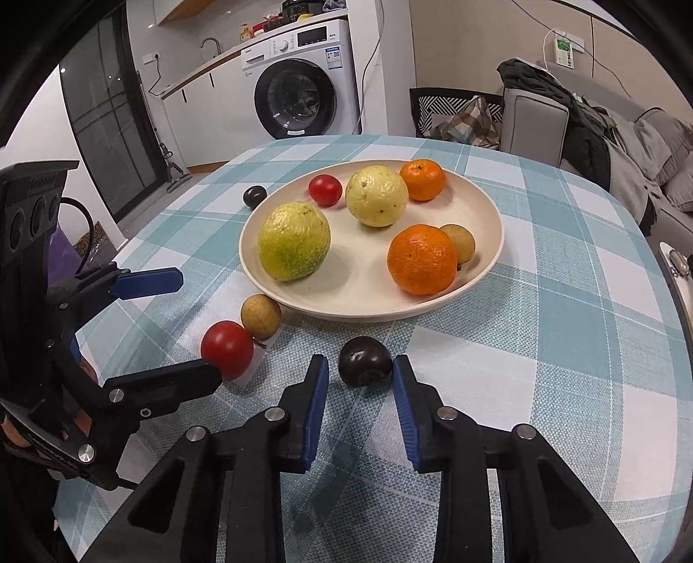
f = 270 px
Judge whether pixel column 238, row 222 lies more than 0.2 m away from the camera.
yep
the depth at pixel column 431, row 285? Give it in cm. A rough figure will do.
14 cm
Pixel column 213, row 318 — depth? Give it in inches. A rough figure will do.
7 in
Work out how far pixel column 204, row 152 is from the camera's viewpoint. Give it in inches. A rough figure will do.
65 in
